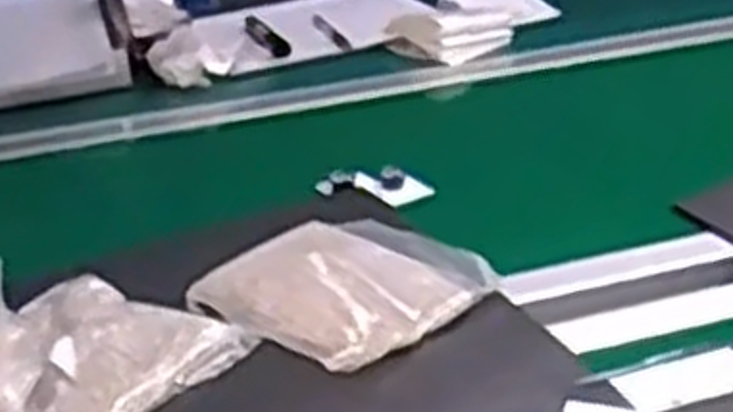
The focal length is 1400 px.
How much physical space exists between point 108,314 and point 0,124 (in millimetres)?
447

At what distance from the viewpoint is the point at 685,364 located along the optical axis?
902mm

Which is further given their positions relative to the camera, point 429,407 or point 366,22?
point 366,22

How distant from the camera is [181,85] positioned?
1435mm

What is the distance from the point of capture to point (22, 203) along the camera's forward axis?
1352 mm

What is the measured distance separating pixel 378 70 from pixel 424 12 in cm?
7.7

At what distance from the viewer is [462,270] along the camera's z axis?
101.8cm

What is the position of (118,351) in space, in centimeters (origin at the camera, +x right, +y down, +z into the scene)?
(-16.6, 9.8, 95.2)

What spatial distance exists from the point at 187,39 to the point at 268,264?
19.53 inches

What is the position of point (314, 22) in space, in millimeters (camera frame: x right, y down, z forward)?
(-57, -207, 1597)

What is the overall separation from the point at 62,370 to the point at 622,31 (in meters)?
0.831

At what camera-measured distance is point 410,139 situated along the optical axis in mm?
1458

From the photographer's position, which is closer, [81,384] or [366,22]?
[81,384]

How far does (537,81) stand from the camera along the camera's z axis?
1.480 metres

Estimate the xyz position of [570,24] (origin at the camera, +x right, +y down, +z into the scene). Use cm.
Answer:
(22.9, -20.4, 156.0)

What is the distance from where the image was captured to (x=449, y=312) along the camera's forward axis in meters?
0.977

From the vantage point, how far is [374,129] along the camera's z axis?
1459mm

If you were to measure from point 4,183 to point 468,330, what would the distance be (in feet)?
1.846

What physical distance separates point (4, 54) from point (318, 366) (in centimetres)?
65.8

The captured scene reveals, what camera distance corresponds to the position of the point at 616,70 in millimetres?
1479
